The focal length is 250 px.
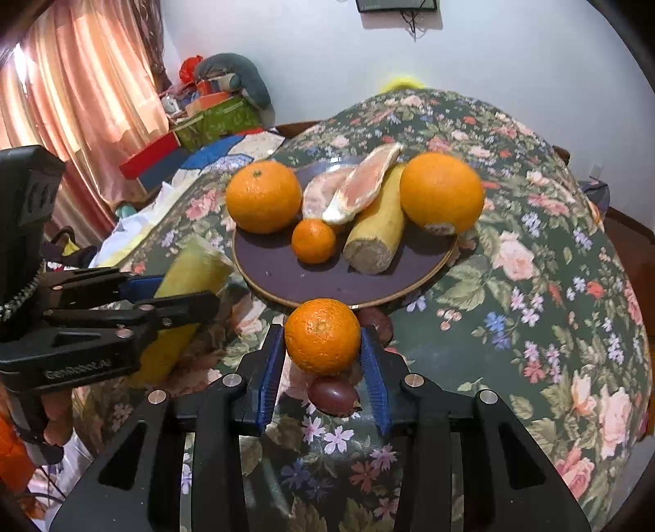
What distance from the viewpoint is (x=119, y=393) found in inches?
5.43

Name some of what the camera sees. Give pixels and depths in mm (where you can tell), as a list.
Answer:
- dark floral cloth (532, 287): 135 mm
- loose mandarin (322, 336): 106 mm
- pink curtain (82, 102)

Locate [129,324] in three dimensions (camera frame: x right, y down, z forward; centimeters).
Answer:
(-8.9, 2.5, 9.2)

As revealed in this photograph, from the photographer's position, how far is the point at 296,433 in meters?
0.113

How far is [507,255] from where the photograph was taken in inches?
6.10

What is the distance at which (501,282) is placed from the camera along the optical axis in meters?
0.144

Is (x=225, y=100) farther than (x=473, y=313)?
Yes

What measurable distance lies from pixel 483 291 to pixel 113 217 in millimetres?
1920

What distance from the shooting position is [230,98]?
1248 mm

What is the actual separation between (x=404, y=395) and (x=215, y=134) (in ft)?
5.304

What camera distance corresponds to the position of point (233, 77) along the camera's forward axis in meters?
1.158

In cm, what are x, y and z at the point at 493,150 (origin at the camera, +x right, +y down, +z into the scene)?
(28.4, -19.9, 30.9)

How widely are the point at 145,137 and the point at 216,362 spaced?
1.759 m

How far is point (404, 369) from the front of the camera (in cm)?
8.3

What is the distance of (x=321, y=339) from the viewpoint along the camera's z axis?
105 millimetres

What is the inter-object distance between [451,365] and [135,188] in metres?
1.234

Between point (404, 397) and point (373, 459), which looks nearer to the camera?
point (404, 397)

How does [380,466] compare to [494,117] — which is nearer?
[380,466]
